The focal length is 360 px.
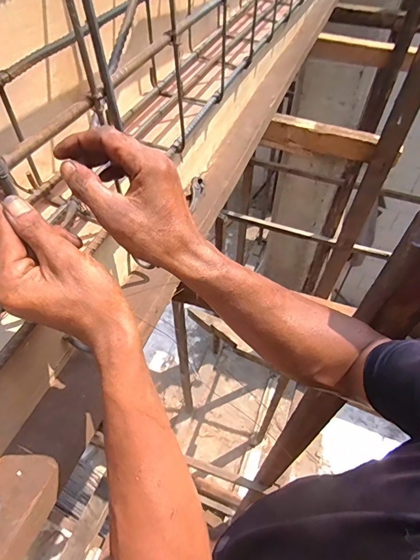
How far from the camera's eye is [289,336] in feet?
1.196

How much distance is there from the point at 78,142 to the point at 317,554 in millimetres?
367

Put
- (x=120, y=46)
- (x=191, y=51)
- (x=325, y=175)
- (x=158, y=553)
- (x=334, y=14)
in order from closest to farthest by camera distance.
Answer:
1. (x=158, y=553)
2. (x=120, y=46)
3. (x=191, y=51)
4. (x=334, y=14)
5. (x=325, y=175)

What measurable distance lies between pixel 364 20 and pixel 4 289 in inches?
82.13

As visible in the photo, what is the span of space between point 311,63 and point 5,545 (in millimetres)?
2554

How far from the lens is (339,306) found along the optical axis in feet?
2.079

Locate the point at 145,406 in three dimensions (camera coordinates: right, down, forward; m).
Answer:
(-0.054, 0.105, 0.301)

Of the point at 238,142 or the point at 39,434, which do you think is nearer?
the point at 39,434

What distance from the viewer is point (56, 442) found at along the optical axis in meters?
0.428

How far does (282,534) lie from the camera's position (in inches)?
13.43

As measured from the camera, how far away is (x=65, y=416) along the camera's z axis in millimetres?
444

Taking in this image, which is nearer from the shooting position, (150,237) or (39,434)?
(150,237)

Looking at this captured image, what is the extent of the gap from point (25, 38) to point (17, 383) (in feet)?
1.364

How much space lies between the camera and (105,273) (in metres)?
0.293

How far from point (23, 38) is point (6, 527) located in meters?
0.556

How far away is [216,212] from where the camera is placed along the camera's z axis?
722mm

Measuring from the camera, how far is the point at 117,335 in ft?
0.959

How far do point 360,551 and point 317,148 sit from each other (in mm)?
991

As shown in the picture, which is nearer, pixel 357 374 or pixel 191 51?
pixel 357 374

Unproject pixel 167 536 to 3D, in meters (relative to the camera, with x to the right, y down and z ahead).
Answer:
(-0.034, 0.203, 0.288)

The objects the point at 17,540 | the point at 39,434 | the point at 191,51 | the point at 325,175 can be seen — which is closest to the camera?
the point at 17,540

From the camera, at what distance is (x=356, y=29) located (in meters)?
1.697

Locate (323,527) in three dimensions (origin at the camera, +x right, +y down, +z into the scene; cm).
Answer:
(8.7, 18.9, 27.9)
